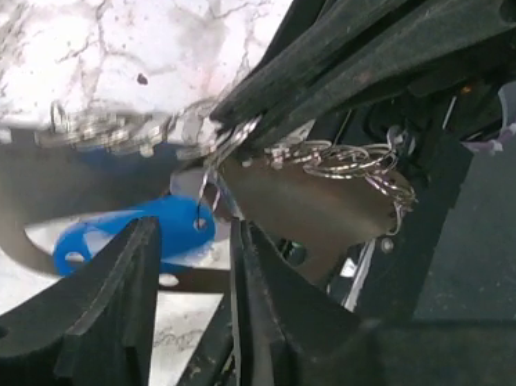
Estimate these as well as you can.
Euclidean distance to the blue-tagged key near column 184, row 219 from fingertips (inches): 0.3
